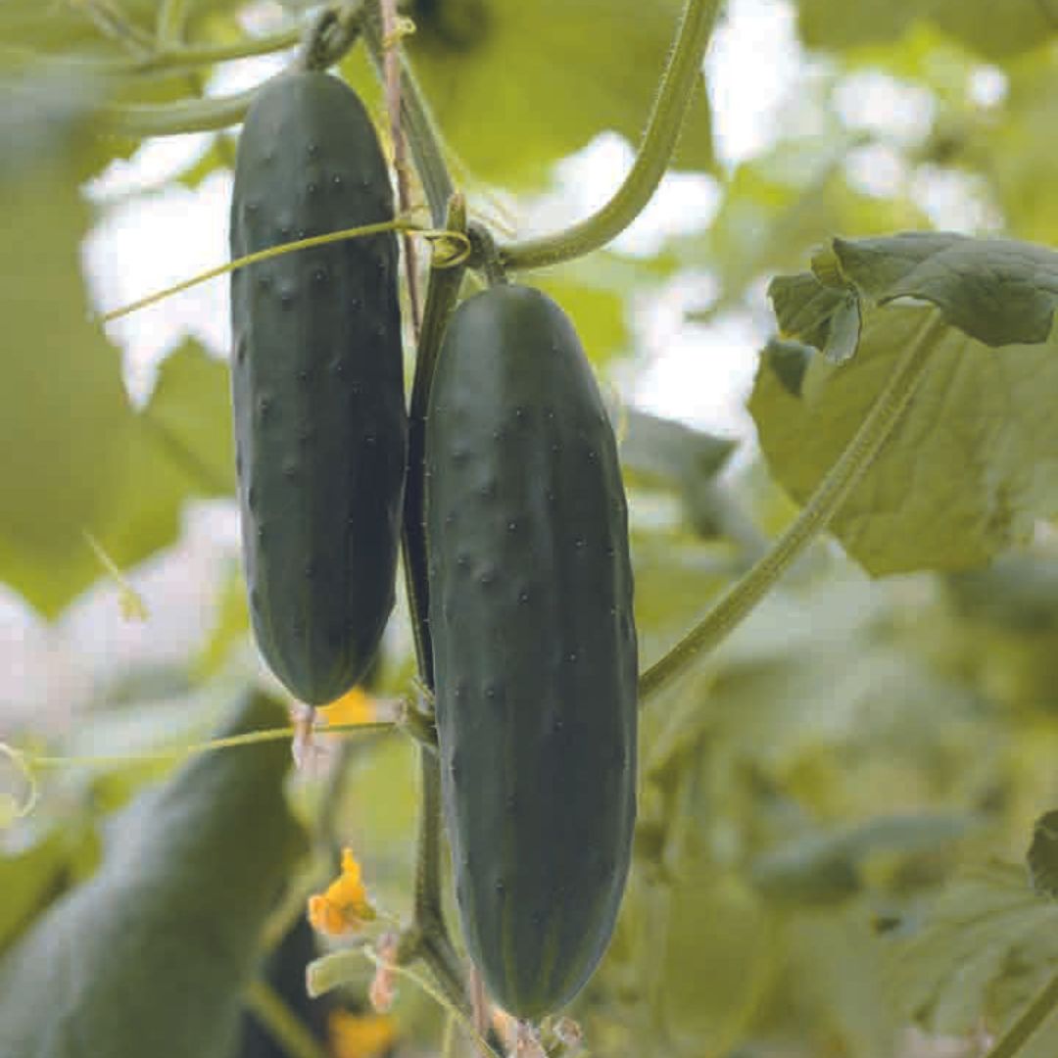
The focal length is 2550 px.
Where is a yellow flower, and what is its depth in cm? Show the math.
Pixel: (342, 901)
Edge pixels: (330, 935), (356, 858)
Apparent size = sqrt((356 - 330)^2 + (935 - 858)^2) = 81 px
True size ≈ 2.4 cm
Depth = focal length * true size / apparent size = 2550 * 2.4 / 81 = 75.6 cm
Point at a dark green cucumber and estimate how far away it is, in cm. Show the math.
Pixel: (532, 646)
Edge pixels: (511, 286), (548, 1010)
Apparent size = sqrt((548 - 511)^2 + (1010 - 286)^2) = 725 px
True size ≈ 19.0 cm
Depth = focal length * true size / apparent size = 2550 * 19.0 / 725 = 66.8 cm
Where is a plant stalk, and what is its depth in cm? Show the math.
Pixel: (807, 516)
Edge pixels: (646, 700), (943, 322)
Apparent size = sqrt((943 - 646)^2 + (700 - 322)^2) = 481 px
True size ≈ 14.1 cm
Depth = focal length * true size / apparent size = 2550 * 14.1 / 481 = 74.8 cm
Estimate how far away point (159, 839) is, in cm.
100.0
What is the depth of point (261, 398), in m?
0.704
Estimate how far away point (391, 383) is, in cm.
70.1
